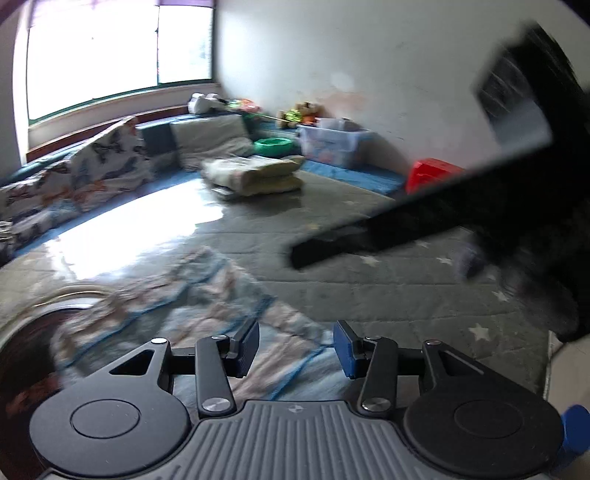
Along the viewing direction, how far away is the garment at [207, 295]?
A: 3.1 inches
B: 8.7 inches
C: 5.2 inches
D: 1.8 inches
B: 8.7 inches
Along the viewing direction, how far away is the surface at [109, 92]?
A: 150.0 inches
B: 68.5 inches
B: 68.5 inches
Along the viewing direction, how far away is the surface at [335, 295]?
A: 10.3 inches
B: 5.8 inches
A: 10.3 inches
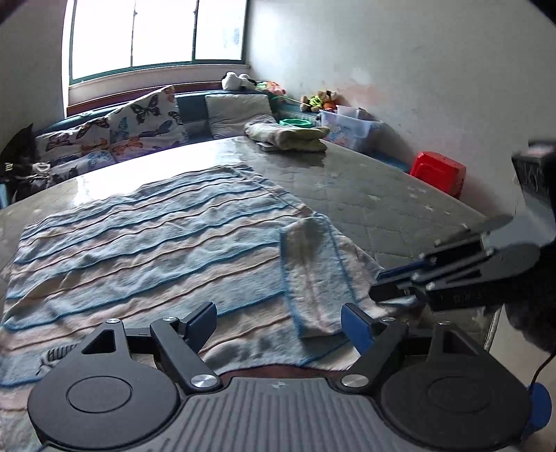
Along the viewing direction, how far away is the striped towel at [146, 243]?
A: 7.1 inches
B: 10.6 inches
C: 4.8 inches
B: 10.6 inches
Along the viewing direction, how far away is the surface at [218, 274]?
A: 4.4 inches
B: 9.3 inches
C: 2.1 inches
B: 9.3 inches
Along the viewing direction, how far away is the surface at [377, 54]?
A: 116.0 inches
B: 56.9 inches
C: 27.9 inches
B: 56.9 inches
